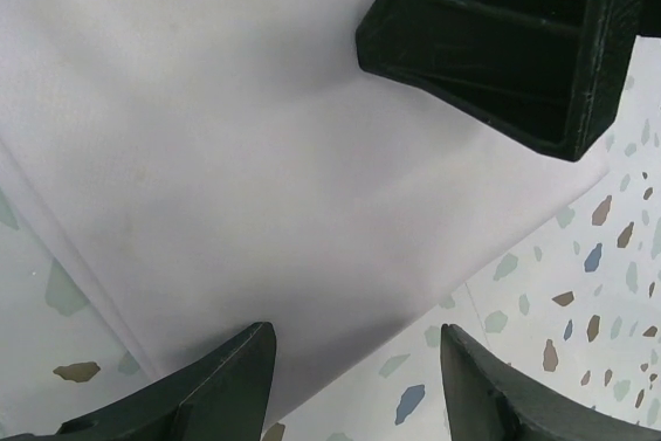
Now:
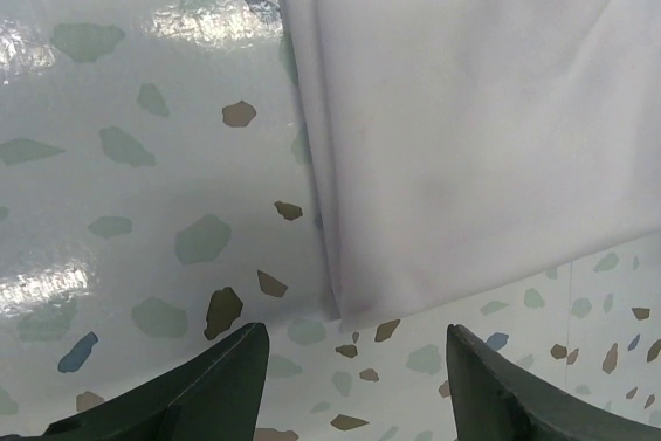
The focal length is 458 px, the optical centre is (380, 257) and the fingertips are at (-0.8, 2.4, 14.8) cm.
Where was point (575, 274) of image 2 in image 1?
[474, 292]
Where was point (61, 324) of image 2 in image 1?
out of view
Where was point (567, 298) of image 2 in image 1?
[476, 319]
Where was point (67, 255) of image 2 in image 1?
out of view
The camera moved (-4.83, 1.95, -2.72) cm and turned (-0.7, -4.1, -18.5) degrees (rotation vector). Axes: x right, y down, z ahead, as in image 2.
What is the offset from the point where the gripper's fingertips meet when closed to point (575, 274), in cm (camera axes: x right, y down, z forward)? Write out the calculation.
Match in image 1: (474, 292)
Lens distortion: small
Without the rotation = (474, 292) rotated by (0.7, 4.1, 18.5) degrees = (493, 321)
Shift in x = 493 − 575 = -82 px
Pixels from centre = 493 − 380 = 113 px
Depth = (focal length × move right − pixels from centre × move ahead) ÷ shift = (458 × (-4.83) − 113 × (-2.72)) ÷ (-82) = (-2212.14 − (-307.36)) ÷ (-82) = -1904.78 ÷ (-82) = 23.2 cm
Right of the camera = (x − centre x) × depth ÷ focal length = (575 − 380) × 23.2 ÷ 458 = 9.9 cm
Down from the camera = (y − centre y) × depth ÷ focal length = (274 − 257) × 23.2 ÷ 458 = 0.9 cm
Offset = (right, down, depth) − fingertips = (9.9, 0.9, 23.2) − (-0.8, 2.4, 14.8) = (10.7, -1.5, 8.4) cm
Between the fingers? no
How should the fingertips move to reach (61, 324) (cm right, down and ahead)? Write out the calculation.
Match in image 1: out of view, so can't triangulate
Depth ≈ 14.2 cm
Right of the camera ≈ -10.1 cm
Down from the camera ≈ 2.1 cm
Offset = (right, down, depth) − fingertips = (-10.1, 2.1, 14.2) − (-0.8, 2.4, 14.8) = (-9.3, -0.3, -0.6) cm
Between the fingers? no
